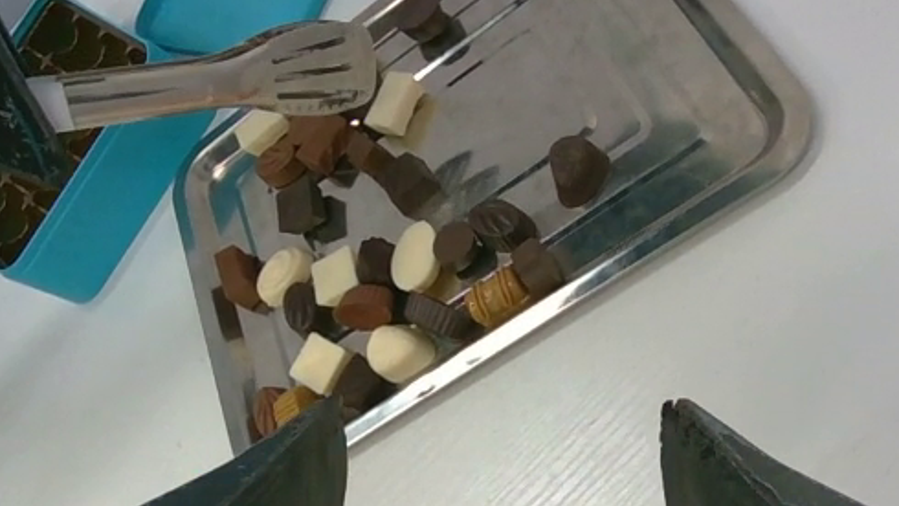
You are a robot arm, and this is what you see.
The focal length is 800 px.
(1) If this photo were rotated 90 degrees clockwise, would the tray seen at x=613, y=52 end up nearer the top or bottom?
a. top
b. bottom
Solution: b.
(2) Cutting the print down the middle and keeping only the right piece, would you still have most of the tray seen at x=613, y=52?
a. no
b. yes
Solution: b.
